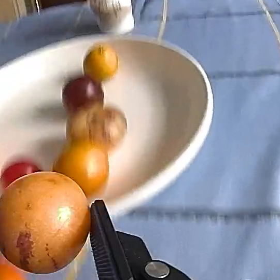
**Which of the two, pixel column 39, row 161 or the round golden-brown fruit near column 42, row 222, is further from the camera?**
Pixel column 39, row 161

**For this photo, is pixel column 76, row 65 or pixel column 266, row 268 closer to the camera?**
Pixel column 266, row 268

**Using depth, how far is pixel column 266, row 268 from the round golden-brown fruit near column 42, row 222? I need it in cm. No need to be exact.**
14 cm

